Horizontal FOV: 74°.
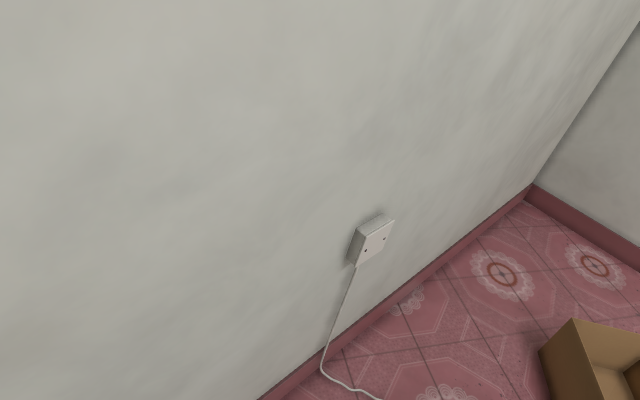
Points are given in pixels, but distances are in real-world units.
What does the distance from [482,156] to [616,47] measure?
2.966 ft

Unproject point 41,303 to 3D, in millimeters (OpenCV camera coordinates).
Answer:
(-254, 94, 386)

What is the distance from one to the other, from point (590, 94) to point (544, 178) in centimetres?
42.5

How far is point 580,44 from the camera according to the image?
3.894ft

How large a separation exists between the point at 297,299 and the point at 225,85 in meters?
0.525

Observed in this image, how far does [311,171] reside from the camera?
0.580 metres

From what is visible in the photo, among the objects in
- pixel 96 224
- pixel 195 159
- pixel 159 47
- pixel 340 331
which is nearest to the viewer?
pixel 159 47

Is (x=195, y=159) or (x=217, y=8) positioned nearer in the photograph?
(x=217, y=8)

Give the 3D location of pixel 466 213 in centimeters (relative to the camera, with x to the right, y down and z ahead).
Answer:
(49.7, 4.6, 143.7)

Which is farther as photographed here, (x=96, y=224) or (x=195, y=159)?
(x=195, y=159)

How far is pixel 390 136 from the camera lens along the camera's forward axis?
2.255ft

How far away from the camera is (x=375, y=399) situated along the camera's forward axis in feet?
3.832

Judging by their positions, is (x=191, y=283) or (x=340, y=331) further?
(x=340, y=331)

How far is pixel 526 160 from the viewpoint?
5.372ft

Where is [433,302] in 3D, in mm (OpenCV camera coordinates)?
(398, 359, 1486)

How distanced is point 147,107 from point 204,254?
224mm

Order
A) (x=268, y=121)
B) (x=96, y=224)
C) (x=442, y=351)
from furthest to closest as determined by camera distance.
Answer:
1. (x=442, y=351)
2. (x=268, y=121)
3. (x=96, y=224)

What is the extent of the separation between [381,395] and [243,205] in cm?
90.1

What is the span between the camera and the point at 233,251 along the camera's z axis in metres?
0.560

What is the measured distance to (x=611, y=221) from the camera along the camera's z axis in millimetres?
1882

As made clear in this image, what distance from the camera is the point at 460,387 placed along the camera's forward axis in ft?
4.121

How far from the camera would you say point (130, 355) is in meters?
0.534

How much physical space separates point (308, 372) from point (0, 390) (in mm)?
848
